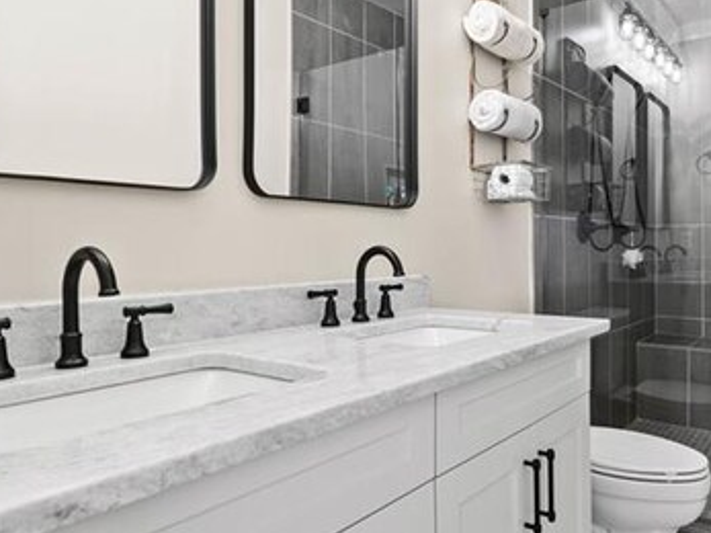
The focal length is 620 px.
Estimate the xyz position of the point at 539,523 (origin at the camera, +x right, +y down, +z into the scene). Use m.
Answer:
(0.39, 0.54, 1.28)

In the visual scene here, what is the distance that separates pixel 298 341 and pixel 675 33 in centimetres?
245

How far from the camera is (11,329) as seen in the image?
1.05 meters

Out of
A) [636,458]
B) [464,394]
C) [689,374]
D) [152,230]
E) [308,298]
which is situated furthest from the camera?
[689,374]

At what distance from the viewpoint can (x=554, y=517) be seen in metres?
1.33

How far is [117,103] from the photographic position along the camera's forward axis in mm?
1224

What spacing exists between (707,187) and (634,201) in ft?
1.06

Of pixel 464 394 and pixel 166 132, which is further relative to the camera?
pixel 166 132

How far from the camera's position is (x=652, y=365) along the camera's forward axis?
280 centimetres

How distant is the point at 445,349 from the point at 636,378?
2.05 m

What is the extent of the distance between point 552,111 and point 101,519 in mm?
2321

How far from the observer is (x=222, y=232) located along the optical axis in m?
1.38

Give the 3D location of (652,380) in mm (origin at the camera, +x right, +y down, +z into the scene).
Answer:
(1409, 539, 2795)

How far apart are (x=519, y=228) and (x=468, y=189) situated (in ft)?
1.18

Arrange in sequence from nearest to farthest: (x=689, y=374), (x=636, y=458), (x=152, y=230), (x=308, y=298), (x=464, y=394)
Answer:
(x=464, y=394) → (x=152, y=230) → (x=308, y=298) → (x=636, y=458) → (x=689, y=374)

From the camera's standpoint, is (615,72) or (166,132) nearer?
(166,132)

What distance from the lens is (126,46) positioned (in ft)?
4.03

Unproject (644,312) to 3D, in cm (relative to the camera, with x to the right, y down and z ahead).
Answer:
(139, 22, 283)

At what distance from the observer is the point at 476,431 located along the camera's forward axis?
1107 mm

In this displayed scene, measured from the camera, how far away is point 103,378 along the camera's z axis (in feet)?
3.45

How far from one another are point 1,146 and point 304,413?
702mm

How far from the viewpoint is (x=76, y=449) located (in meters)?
0.64
